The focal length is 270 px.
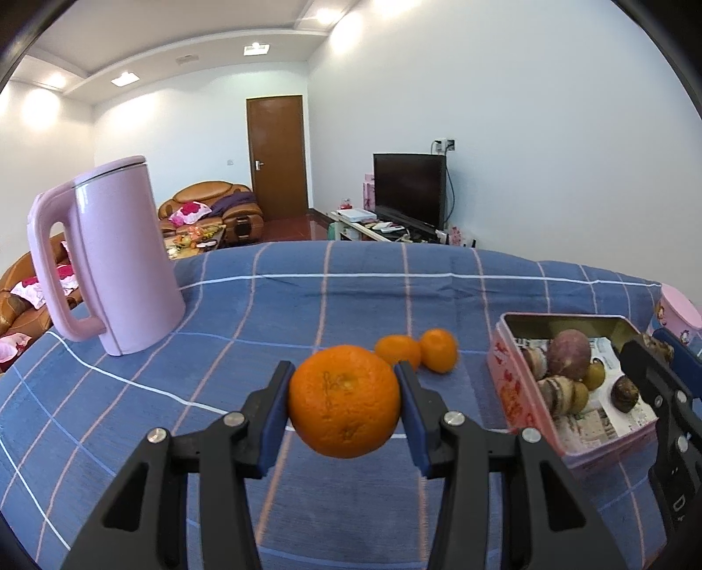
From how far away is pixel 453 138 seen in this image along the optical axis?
128.5 centimetres

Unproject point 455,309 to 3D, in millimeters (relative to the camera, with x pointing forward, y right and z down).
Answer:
(266, 118, 10)

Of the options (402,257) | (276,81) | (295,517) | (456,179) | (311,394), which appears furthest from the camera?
(276,81)

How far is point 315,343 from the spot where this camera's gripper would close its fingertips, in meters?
0.131

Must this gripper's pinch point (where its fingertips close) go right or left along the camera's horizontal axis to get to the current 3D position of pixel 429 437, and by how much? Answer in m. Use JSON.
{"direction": "right", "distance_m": 0.026}

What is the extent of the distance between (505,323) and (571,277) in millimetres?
180

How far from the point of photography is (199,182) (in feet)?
10.705

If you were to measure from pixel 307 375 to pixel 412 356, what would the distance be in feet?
0.428

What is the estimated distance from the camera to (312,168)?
12.437 ft

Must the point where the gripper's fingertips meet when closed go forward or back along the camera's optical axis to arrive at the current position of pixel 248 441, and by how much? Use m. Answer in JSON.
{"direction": "back", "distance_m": 0.063}

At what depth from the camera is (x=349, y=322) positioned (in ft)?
0.901

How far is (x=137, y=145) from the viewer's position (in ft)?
8.514

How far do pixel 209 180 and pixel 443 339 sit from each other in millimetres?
4140

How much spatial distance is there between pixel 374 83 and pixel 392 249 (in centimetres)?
238.6

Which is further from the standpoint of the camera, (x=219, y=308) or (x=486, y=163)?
(x=486, y=163)

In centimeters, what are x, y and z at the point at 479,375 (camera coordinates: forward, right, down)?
(21.0, 12.1, 6.7)

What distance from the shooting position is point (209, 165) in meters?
3.259

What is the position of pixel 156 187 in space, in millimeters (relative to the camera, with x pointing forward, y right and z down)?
(3015, -2756, -1672)

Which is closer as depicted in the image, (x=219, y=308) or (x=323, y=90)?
(x=219, y=308)

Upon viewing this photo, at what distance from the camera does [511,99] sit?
0.828 meters

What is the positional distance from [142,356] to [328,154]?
3.460 meters

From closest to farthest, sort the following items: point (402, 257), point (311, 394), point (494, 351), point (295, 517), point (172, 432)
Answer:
point (311, 394), point (295, 517), point (172, 432), point (494, 351), point (402, 257)

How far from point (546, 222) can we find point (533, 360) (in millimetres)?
1138

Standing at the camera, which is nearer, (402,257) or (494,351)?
(494,351)

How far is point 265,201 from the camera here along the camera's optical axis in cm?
384.6

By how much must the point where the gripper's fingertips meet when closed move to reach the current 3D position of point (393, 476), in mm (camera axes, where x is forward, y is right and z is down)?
(8, 32, 75)

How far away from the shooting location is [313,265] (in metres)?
0.306
